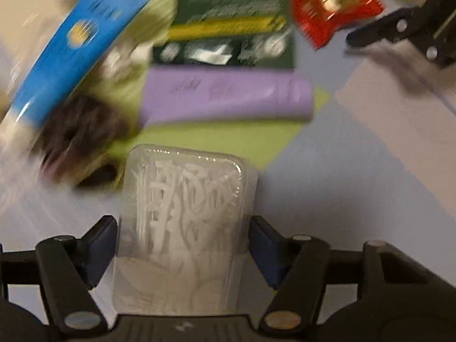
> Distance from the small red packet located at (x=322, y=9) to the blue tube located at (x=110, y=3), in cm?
Just about 15 cm.
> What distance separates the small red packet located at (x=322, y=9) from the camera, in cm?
23 cm.
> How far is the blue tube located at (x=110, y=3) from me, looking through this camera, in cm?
The blue tube located at (x=110, y=3) sits about 22 cm away.
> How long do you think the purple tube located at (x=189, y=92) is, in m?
Roughly 0.11 m.
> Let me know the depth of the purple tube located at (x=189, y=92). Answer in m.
The purple tube located at (x=189, y=92) sits about 0.21 m away.
